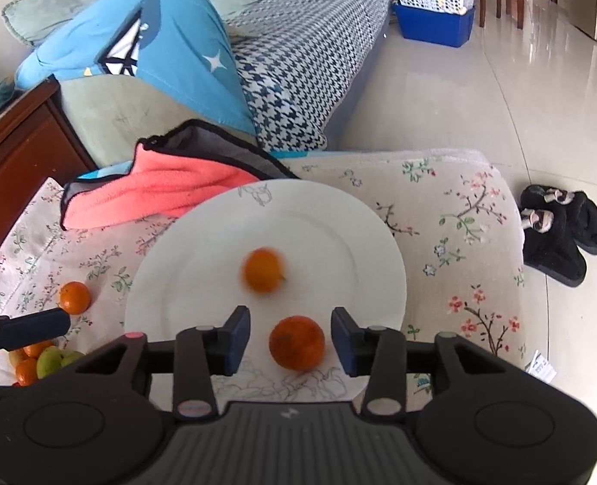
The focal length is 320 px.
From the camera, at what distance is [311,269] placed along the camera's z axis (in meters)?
0.23

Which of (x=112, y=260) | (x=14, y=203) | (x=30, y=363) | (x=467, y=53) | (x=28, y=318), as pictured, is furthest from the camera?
(x=467, y=53)

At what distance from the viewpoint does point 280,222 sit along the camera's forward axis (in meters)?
0.26

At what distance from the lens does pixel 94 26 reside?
25.9 centimetres

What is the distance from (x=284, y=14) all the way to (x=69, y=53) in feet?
1.84

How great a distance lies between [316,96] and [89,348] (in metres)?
0.52

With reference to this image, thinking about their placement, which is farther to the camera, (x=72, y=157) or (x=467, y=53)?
(x=467, y=53)

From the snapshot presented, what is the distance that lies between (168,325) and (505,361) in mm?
213

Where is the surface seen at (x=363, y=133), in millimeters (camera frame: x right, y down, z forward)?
(187, -308, 870)

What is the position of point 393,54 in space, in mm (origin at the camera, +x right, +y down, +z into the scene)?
(434, -842, 1227)

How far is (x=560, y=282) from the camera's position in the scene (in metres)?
0.47

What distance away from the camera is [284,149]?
46.5cm

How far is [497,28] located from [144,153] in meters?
2.18

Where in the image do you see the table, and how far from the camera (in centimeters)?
(457,259), 21.0 centimeters

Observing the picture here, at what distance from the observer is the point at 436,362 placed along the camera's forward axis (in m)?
0.08

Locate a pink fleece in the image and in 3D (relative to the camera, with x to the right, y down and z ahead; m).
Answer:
[155, 190], at (-0.150, -0.055, 0.313)

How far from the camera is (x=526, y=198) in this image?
0.57 m

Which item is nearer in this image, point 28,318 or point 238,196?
point 28,318

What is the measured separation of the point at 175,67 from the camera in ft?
0.95

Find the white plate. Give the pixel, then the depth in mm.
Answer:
[190, 250], 258 mm
